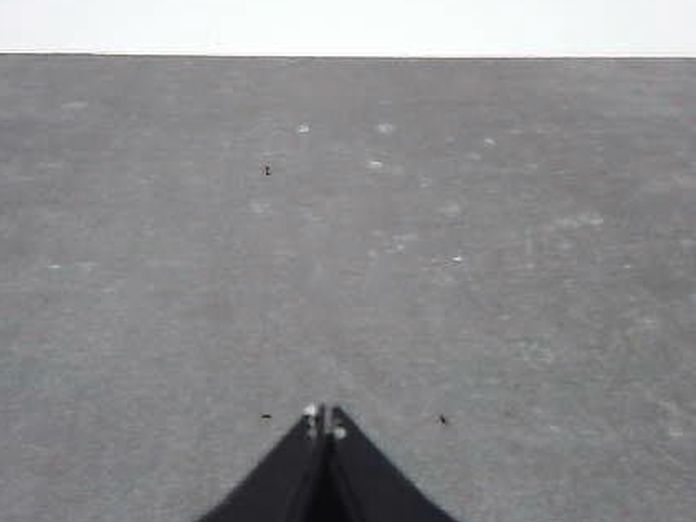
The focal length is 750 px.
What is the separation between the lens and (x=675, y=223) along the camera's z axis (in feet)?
1.549

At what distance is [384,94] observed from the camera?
66.1 centimetres

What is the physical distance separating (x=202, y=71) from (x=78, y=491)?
0.503 m

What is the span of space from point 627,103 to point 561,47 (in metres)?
0.143

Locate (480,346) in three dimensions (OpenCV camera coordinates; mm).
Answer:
(62, 40, 354)

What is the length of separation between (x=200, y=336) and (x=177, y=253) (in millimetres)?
79

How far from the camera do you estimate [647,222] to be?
0.473 metres

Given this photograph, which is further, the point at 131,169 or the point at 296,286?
the point at 131,169

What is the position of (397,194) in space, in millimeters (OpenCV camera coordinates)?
(32, -44, 491)

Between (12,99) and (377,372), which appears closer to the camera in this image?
(377,372)

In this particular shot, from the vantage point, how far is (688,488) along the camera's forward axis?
0.933ft

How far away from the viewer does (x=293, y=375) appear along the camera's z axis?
0.329m

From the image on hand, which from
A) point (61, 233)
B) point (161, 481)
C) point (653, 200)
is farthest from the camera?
point (653, 200)

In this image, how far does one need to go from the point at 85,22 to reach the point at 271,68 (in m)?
0.182

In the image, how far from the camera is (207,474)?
0.908ft

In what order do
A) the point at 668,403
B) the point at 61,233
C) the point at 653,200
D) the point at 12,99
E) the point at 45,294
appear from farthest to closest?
1. the point at 12,99
2. the point at 653,200
3. the point at 61,233
4. the point at 45,294
5. the point at 668,403

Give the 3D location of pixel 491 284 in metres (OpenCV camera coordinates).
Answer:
(0.076, 0.013, 0.401)

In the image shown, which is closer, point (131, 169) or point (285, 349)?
point (285, 349)

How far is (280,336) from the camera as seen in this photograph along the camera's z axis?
35.3 centimetres

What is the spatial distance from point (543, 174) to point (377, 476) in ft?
1.497

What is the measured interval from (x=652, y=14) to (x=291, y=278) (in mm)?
561

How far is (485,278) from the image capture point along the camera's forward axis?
406 mm

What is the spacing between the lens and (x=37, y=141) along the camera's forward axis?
0.542 meters
